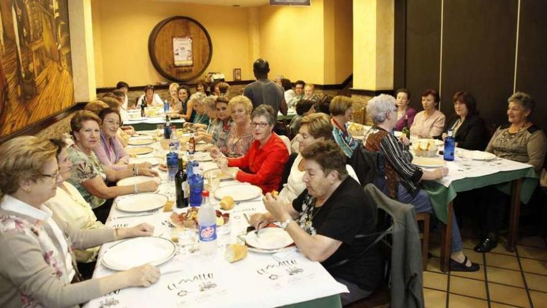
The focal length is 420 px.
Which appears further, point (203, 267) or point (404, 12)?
point (404, 12)

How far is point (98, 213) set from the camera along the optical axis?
3.01 meters

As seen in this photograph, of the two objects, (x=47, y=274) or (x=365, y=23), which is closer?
(x=47, y=274)

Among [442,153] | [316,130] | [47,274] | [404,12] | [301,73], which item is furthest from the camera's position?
[301,73]

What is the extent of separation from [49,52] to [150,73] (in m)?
5.73

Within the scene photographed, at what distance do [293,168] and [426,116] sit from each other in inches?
118

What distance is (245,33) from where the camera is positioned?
36.5ft

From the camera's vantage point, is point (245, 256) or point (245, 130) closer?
point (245, 256)

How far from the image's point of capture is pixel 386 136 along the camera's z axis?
123 inches

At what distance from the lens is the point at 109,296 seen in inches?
59.7

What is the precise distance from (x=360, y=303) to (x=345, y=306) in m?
0.08

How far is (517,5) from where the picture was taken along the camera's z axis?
4.55 meters

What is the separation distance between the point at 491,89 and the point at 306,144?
3382mm

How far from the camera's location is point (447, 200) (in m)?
3.10

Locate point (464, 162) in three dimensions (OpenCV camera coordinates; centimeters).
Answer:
(163, 7, 356)

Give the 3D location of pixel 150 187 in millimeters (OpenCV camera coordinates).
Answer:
(-820, 224, 2789)

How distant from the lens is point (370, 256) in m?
2.04

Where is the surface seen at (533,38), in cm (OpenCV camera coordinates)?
(273, -122, 439)

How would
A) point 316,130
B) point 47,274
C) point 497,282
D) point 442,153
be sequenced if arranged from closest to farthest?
point 47,274 → point 316,130 → point 497,282 → point 442,153

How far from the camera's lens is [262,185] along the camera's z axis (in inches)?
121

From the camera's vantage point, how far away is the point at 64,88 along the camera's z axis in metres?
5.17

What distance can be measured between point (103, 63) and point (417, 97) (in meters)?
6.96

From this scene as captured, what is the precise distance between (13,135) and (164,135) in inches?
89.2
